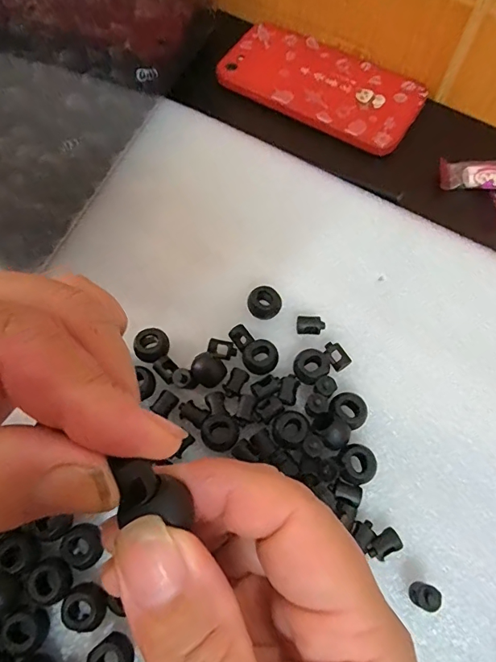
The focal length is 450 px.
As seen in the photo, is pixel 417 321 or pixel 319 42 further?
pixel 319 42

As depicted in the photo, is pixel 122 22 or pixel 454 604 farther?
pixel 122 22

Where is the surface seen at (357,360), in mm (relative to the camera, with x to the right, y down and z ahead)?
(57, 15, 236)

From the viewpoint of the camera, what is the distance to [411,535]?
203 millimetres

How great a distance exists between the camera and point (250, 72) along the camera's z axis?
1.043ft

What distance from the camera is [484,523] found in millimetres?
205

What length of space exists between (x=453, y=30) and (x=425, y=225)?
12.8cm

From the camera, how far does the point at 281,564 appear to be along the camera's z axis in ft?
0.35

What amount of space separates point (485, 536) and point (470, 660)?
0.05m

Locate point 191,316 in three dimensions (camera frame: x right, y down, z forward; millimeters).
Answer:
(-32, -8, 249)

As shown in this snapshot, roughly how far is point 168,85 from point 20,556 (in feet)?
0.96

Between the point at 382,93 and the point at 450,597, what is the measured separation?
0.30m

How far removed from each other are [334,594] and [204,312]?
16.9 centimetres

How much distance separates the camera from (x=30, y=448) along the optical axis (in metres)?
0.10

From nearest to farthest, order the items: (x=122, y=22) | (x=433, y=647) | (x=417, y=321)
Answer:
(x=433, y=647), (x=417, y=321), (x=122, y=22)

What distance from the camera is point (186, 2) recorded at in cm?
29.5

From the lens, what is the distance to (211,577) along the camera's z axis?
10.0cm

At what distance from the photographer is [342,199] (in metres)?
0.28

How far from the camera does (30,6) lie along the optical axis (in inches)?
11.73

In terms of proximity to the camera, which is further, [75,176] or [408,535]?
[75,176]

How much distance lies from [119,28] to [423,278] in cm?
24.5

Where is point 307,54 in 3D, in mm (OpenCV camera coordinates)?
(44, -202, 328)

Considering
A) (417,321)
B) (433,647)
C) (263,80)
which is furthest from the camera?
(263,80)
